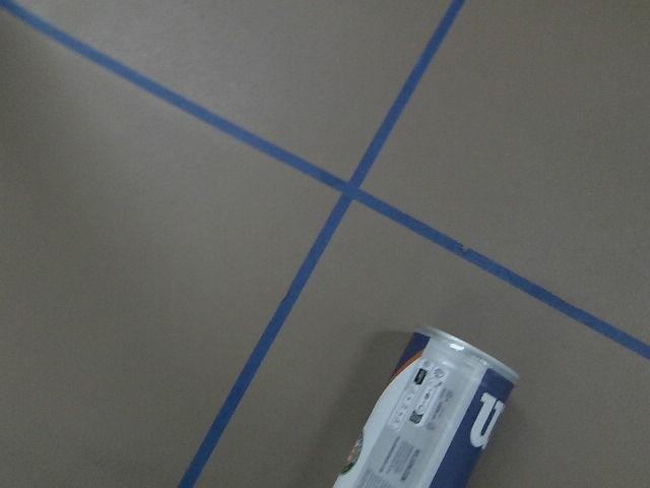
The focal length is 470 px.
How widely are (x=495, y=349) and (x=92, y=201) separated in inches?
13.24

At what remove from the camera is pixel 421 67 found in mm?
402

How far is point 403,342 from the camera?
1.190 feet

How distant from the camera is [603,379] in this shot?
0.363 m

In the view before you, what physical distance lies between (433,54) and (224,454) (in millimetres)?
364

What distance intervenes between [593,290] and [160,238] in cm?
34.5

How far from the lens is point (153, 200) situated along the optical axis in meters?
0.377

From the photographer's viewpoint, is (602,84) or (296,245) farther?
(602,84)

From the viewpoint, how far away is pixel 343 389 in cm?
35.6

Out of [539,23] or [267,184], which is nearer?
[267,184]

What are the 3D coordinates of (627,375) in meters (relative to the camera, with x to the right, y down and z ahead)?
(0.234, 0.100, 0.364)

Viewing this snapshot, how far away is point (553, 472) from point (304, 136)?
32.2 centimetres

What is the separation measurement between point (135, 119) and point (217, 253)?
132 millimetres

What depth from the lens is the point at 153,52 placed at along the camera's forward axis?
15.62 inches

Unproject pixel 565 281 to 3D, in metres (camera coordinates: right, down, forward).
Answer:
(0.191, 0.028, 0.374)

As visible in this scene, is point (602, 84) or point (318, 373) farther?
point (602, 84)

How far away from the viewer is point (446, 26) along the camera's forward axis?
0.410 metres

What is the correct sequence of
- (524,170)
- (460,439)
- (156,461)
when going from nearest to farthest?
(460,439) → (156,461) → (524,170)

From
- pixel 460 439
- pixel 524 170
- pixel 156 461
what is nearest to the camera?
pixel 460 439

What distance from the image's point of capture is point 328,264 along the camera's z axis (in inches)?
14.62

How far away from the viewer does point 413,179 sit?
1.263ft

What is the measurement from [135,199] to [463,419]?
29.0 centimetres

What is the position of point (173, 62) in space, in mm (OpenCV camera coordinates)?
(-128, -154, 396)
